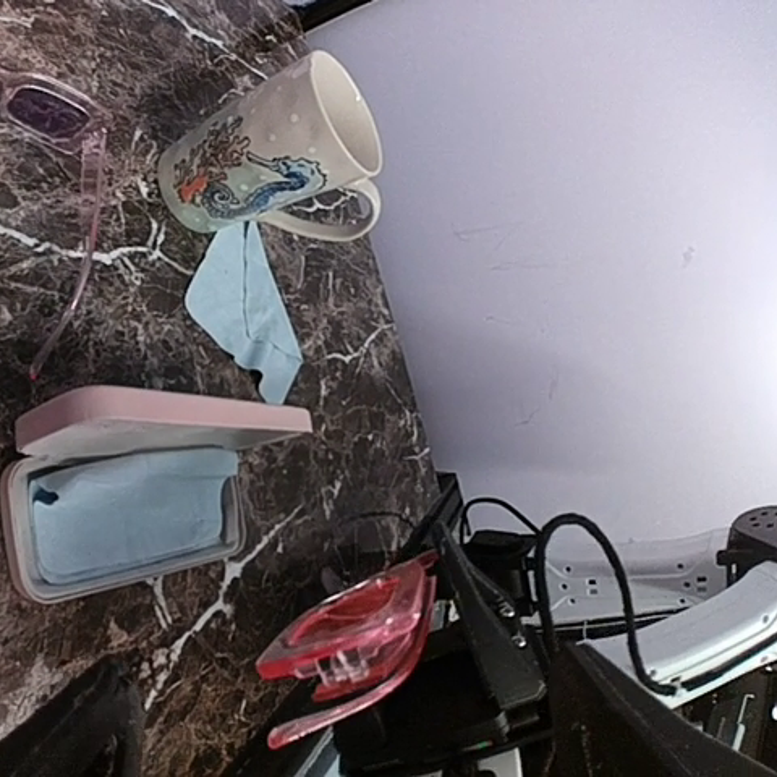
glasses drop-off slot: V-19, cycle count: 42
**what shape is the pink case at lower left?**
It's a long rectangle with rounded corners.

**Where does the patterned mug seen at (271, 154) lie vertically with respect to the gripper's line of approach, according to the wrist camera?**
up 9.0 cm

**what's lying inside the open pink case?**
a light blue cloth

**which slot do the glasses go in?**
The glasses go in slot V-19.

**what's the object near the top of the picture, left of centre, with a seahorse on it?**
a cream mug

